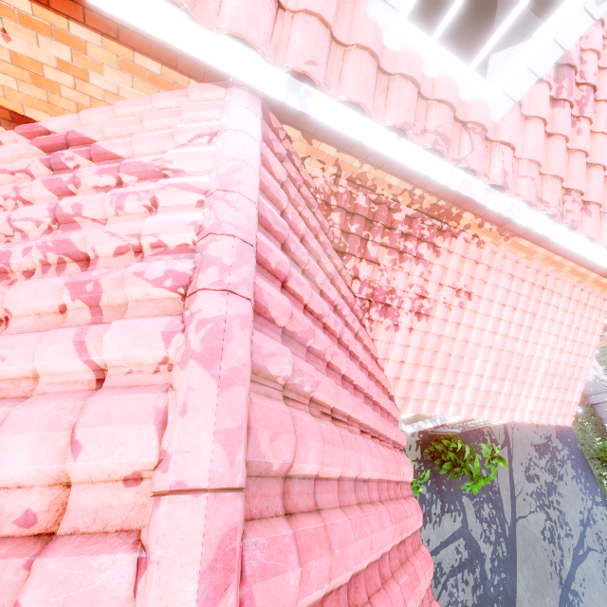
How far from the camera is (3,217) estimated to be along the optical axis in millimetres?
2270

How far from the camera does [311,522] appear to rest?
1658 millimetres

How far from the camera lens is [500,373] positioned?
595cm

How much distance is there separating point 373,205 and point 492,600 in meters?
10.3

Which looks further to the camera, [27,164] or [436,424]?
[436,424]

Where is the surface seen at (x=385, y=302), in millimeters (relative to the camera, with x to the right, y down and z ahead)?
(1265, -22, 4680)

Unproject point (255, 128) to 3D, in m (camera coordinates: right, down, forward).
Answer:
(-0.40, -1.47, 2.54)

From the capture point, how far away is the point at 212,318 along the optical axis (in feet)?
4.84

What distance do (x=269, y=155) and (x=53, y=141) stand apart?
2.06m

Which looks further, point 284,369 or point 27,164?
point 27,164

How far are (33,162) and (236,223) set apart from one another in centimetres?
226

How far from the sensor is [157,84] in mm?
3043

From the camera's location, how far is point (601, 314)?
7.05 meters

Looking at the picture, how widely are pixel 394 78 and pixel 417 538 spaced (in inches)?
215

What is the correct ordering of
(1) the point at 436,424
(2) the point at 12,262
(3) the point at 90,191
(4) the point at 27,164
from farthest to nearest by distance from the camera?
(1) the point at 436,424, (4) the point at 27,164, (3) the point at 90,191, (2) the point at 12,262

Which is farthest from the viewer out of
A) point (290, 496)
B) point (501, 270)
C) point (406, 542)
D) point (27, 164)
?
point (501, 270)

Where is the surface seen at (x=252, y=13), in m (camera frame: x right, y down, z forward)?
(-0.37, -2.13, 2.23)

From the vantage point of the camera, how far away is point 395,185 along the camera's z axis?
418cm

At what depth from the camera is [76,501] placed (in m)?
1.19

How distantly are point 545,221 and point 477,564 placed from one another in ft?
29.6

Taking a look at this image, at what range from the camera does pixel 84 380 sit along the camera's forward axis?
1.49 metres

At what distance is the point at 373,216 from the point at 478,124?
1.56 m

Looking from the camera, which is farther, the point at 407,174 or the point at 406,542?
the point at 407,174
